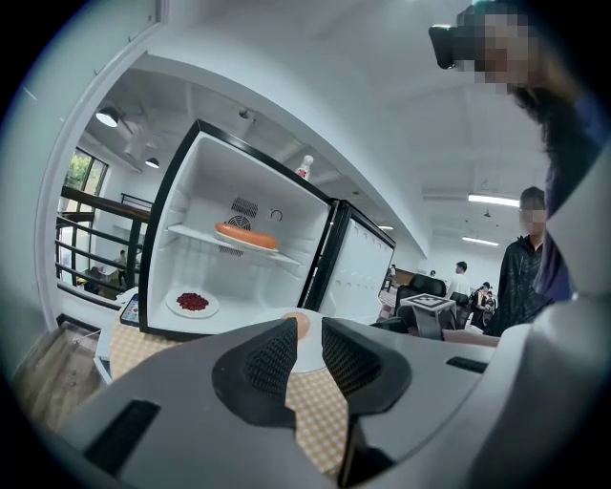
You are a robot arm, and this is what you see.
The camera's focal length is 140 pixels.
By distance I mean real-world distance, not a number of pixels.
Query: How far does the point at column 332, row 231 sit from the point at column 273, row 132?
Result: It comes to 3288 mm.
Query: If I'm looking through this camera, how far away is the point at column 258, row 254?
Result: Roughly 365 mm from the viewpoint.
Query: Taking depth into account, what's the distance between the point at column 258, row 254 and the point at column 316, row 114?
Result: Looks like 1602 mm.
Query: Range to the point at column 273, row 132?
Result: About 2550 mm from the camera.
